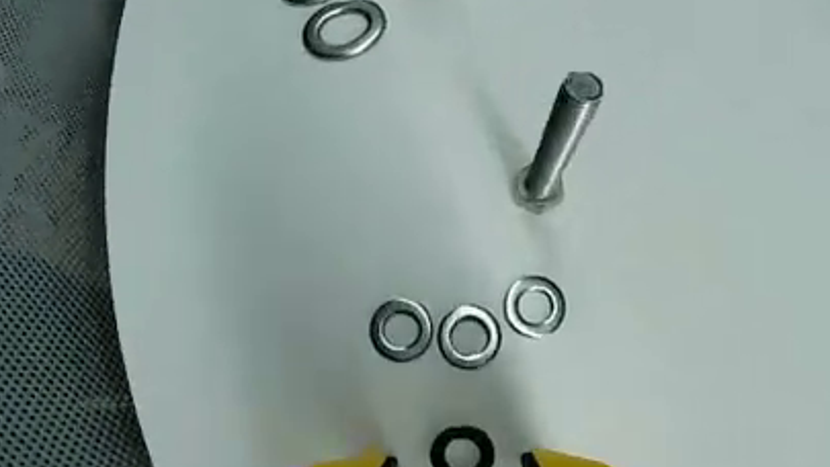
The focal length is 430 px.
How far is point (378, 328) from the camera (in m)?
0.136
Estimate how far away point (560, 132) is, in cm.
9.9
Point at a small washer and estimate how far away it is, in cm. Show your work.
Pixel: (468, 314)
Edges: (469, 306), (469, 367)
Span in pixels = 367 - 306 = 61 px
True span ≈ 2.0 cm
Depth = focal length · true span / span in pixels = 430 · 2.0 / 61 = 14.1 cm
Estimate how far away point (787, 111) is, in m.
0.154
